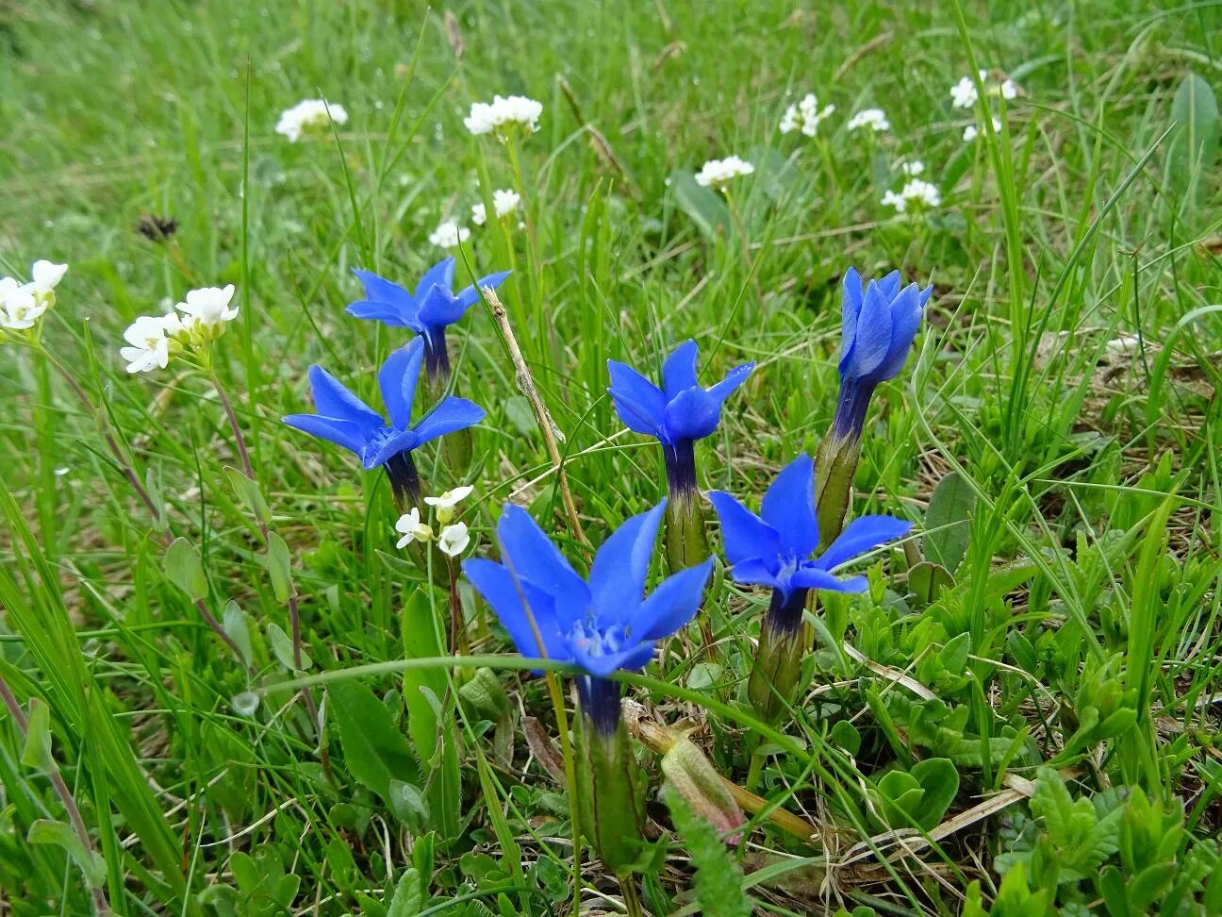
* **front-most of the blue flower petal at (623,566), the white flower cluster at (177,329):** the blue flower petal
* **shallower of the surface at (678,600) and the broad green leaf at (371,739):** the surface at (678,600)
* **est. distance the white flower cluster at (177,329) to the blue flower petal at (623,566):** 64 millimeters
* **d(the flower stem at (133,483), the surface at (397,766)):** 50 millimeters
* **3D dist the surface at (507,741) to the surface at (587,478):** 46 millimeters
* **measured depth of the flower stem at (133,483):** 169 millimeters
* **the surface at (507,741) vs the surface at (587,478) farther:** the surface at (587,478)
